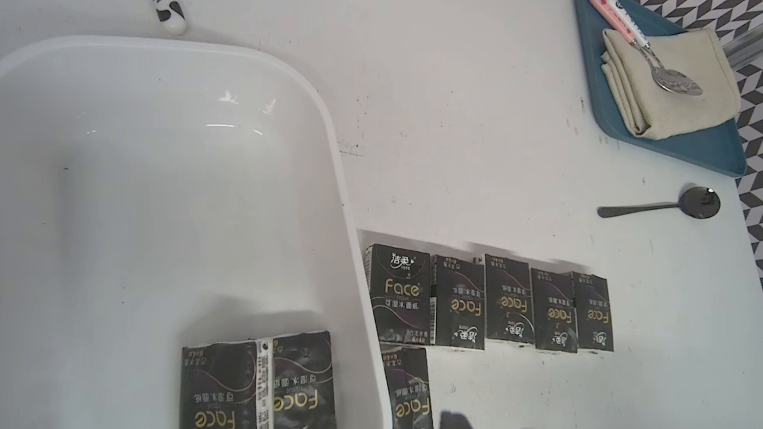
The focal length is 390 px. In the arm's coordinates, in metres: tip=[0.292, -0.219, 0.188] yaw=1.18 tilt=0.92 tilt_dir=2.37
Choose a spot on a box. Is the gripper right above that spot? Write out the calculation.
Box: pixel (396, 269)
Spot straight below the gripper: (247, 378)
Error right in the image ~ 0.104 m
Error up in the image ~ 0.063 m
Image right, in the arm's axes = (cos(yaw), sin(yaw)) = (cos(1.18), sin(1.18)) = (0.381, 0.925)
Image up, in the arm's axes = (-sin(yaw), cos(yaw)) = (-0.925, 0.381)
Move = error right * image right + error up * image up = 0.104 * (0.381, 0.925) + 0.063 * (-0.925, 0.381) = (-0.019, 0.120) m
Goal = tip + move = (0.292, -0.219) + (-0.019, 0.120) = (0.273, -0.099) m
Length of the move = sqrt((-0.019)**2 + 0.120**2) = 0.121 m
Lined up (within 0.02 m)? 0.121 >= 0.02, so no
